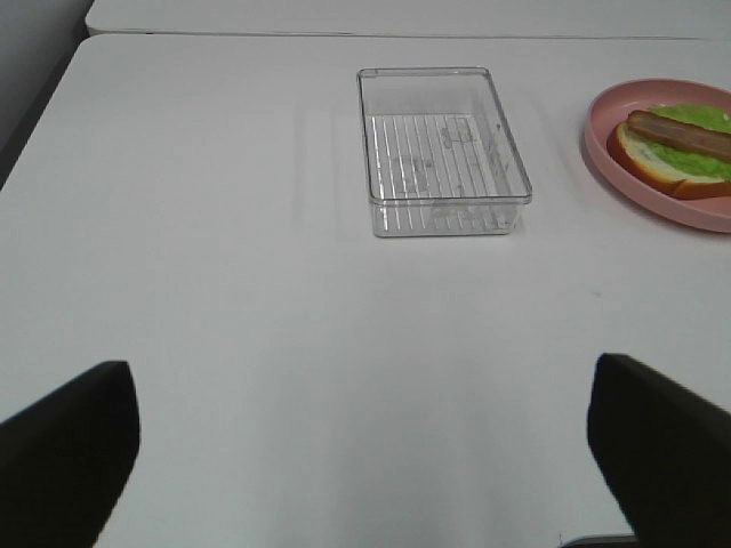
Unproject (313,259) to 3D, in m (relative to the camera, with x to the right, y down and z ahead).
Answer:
(-0.041, 0.009, 0.462)

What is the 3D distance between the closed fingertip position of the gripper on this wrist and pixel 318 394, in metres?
0.274

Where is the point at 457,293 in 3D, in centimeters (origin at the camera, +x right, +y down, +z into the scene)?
(7.5, 3.6, 44.4)

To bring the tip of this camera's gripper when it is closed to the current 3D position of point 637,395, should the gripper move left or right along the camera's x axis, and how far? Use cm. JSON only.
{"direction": "right", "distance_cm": 5.0}

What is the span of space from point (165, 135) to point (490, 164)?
1.047 feet

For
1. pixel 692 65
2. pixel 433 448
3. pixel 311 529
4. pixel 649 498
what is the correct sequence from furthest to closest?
pixel 692 65 → pixel 433 448 → pixel 311 529 → pixel 649 498

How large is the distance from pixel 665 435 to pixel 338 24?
0.691m

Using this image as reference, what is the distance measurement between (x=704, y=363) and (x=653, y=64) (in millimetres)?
403

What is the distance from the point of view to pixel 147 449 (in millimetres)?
358

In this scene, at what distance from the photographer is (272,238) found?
47.6cm

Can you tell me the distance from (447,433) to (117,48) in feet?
1.859

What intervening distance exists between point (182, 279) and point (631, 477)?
1.278 feet

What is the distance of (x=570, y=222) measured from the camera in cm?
49.9

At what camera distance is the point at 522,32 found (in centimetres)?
70.5

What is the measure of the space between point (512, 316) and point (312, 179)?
219mm

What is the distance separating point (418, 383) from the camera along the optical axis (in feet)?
1.287

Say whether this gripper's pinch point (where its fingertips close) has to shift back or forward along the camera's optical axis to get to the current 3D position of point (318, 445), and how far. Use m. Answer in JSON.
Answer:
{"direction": "forward", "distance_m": 0.241}

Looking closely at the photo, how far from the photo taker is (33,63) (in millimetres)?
657

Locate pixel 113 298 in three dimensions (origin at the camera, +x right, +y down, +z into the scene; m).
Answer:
(-0.190, 0.038, 0.432)

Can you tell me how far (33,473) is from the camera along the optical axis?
8.5 centimetres

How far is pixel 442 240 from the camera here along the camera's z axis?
480 mm

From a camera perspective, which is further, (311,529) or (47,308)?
(47,308)

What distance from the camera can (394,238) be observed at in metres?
0.479

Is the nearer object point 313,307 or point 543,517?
point 543,517

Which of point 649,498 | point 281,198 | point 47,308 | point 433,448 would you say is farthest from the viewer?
point 281,198

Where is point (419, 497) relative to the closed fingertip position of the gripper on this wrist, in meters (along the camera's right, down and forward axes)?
(0.034, 0.118, 0.222)

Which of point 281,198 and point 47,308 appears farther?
point 281,198
